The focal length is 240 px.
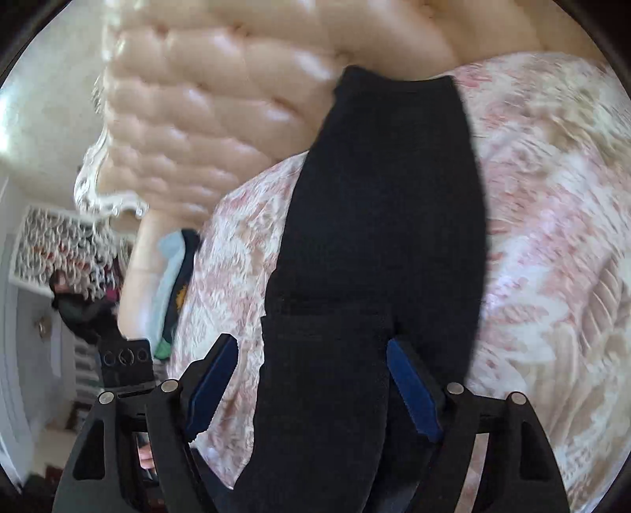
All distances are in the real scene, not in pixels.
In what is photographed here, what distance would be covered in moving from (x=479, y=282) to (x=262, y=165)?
0.466m

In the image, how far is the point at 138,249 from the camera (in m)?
0.730

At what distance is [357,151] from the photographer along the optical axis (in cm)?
18.8

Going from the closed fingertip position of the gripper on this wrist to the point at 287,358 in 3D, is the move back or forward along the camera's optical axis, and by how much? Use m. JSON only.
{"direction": "forward", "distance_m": 0.034}

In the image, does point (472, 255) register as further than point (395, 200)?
No

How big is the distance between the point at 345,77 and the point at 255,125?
0.197 meters

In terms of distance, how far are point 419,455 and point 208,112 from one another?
20.34 inches

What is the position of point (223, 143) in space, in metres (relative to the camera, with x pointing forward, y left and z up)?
(0.421, 0.178, 0.256)

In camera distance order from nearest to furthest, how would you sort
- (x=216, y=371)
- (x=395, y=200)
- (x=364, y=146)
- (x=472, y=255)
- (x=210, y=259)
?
(x=216, y=371), (x=472, y=255), (x=395, y=200), (x=364, y=146), (x=210, y=259)

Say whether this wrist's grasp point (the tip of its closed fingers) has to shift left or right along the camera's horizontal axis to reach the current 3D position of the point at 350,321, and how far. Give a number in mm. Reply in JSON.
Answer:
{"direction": "right", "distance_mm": 23}

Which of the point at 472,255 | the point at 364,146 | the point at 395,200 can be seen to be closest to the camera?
the point at 472,255

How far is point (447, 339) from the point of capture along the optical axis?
0.108m

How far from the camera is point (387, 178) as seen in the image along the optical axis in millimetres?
164

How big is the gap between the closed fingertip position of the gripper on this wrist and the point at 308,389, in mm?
43

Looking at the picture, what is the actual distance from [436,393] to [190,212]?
862mm

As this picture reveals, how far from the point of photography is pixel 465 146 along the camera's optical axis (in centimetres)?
13.1

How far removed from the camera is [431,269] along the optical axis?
127mm

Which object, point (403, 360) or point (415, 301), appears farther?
point (415, 301)

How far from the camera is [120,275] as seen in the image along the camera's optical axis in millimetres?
1491

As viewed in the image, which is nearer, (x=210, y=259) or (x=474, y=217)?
(x=474, y=217)

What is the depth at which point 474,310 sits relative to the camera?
10.3 centimetres

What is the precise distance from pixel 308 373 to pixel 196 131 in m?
0.481

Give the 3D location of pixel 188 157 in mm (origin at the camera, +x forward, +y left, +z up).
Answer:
(478, 291, 267)

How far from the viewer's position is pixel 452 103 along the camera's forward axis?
0.491 ft

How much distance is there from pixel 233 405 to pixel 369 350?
216 millimetres

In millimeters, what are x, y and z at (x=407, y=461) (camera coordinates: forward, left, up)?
(94, -52, -104)

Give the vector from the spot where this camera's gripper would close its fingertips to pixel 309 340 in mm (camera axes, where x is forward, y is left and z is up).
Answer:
(30, 2, -11)
